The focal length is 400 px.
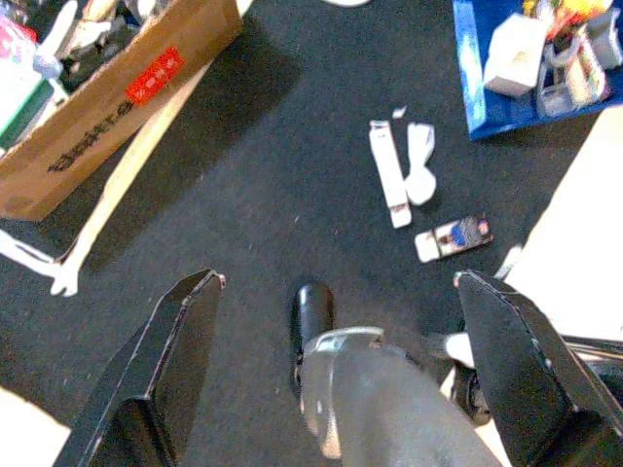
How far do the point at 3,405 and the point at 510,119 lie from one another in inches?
37.54

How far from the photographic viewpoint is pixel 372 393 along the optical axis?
226mm

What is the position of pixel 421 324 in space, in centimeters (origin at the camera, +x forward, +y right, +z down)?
(65.2, 17.6, 15.6)

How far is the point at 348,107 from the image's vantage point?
2.183 ft

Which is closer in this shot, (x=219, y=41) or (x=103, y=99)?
(x=103, y=99)

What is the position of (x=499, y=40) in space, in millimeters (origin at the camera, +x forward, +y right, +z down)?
(636, 298, -305)

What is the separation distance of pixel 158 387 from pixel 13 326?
73.1 cm

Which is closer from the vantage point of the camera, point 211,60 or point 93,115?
point 93,115

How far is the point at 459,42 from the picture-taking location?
0.68 m

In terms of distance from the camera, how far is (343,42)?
0.67m

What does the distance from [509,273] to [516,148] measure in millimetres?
214

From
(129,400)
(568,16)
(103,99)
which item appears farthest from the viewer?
(568,16)

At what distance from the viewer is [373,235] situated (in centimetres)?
65.6

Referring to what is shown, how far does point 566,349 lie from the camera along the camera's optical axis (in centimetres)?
7.4

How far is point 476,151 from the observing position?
2.198 ft

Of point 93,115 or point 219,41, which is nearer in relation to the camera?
point 93,115

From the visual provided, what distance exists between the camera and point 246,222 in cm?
64.8

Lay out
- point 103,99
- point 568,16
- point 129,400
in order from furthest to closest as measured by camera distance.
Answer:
point 568,16 > point 103,99 > point 129,400

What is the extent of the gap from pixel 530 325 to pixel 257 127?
0.62 meters

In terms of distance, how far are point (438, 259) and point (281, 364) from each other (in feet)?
1.02

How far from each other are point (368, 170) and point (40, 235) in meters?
0.54

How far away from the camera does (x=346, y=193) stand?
657 millimetres

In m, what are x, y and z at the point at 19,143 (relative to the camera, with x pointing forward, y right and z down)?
(0.462, -0.346, -0.101)
